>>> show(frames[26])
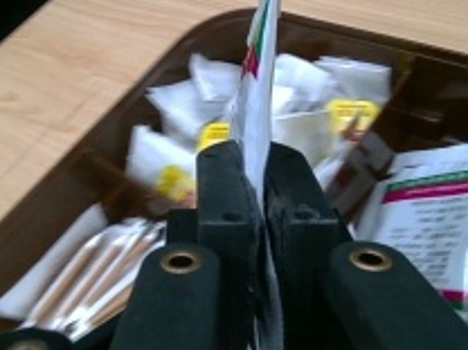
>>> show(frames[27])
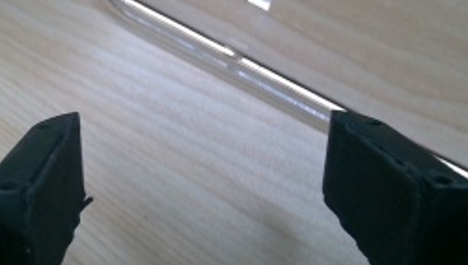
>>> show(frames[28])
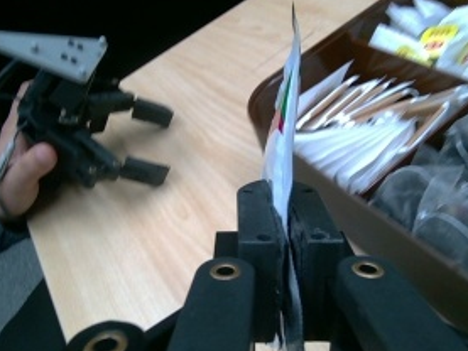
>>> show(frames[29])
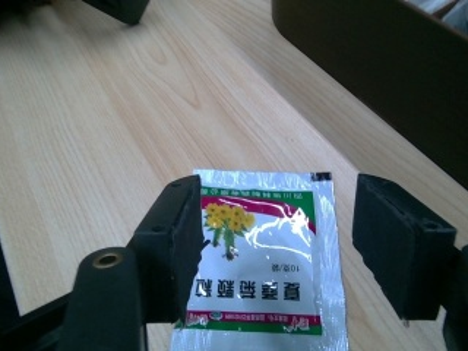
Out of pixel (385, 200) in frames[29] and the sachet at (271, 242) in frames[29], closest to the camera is pixel (385, 200) in frames[29].
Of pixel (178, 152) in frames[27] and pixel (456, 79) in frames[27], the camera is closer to pixel (178, 152) in frames[27].
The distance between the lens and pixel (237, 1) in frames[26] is 402 mm.
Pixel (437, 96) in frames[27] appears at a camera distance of 151 mm.
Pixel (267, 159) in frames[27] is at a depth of 134 mm.
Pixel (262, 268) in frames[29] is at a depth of 140 mm.
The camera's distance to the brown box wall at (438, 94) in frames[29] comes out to 129 mm.
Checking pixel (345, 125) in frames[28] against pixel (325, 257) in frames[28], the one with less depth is pixel (325, 257) in frames[28].
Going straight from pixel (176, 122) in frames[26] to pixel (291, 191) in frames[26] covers 195 mm.
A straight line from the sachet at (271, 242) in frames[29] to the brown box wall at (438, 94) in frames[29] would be 96 mm long.
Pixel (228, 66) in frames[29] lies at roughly 208 mm from the camera.
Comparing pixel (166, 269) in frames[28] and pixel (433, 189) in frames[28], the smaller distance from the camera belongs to pixel (433, 189) in frames[28].
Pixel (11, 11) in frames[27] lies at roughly 148 mm from the camera.
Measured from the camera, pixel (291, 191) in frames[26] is 84 mm away.
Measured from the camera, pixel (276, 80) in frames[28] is 295 mm away.
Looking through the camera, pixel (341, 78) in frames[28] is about 302 mm away.
